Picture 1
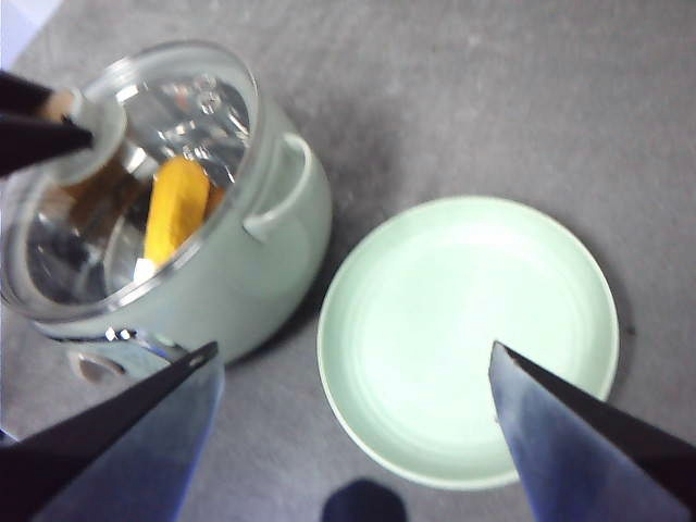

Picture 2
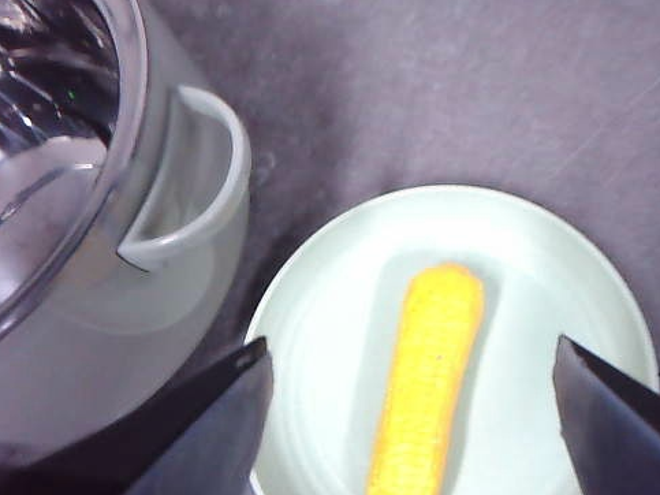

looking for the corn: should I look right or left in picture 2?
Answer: right
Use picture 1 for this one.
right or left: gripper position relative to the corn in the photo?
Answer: right
